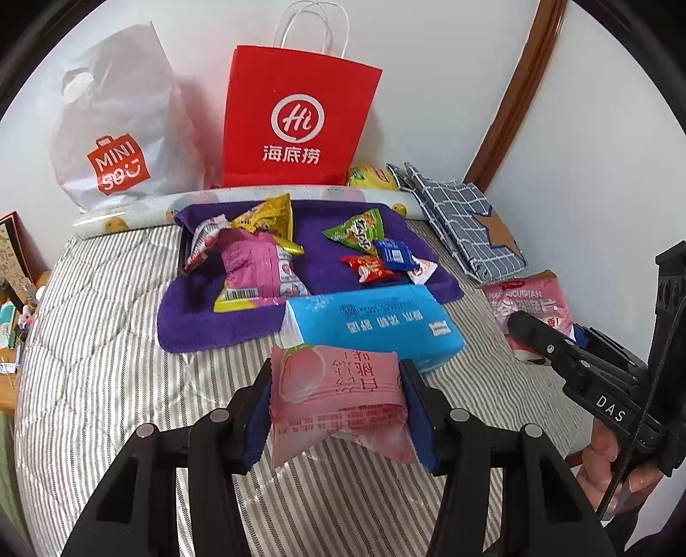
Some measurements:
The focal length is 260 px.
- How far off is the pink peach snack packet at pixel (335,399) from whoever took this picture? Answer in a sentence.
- The pink peach snack packet at pixel (335,399) is at a depth of 0.090 m.
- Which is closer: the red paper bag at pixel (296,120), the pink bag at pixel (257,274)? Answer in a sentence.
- Between the red paper bag at pixel (296,120) and the pink bag at pixel (257,274), the one that comes first in depth is the pink bag.
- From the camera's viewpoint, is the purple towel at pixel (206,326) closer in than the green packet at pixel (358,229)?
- Yep.
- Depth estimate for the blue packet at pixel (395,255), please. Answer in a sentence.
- From the lens, the blue packet at pixel (395,255) is about 0.331 m away.
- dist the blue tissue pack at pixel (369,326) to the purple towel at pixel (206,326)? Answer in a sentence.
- Between the blue tissue pack at pixel (369,326) and the purple towel at pixel (206,326), the distance is 0.140 m.
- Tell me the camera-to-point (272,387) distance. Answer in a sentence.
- Point (272,387) lies at roughly 0.096 m from the camera.
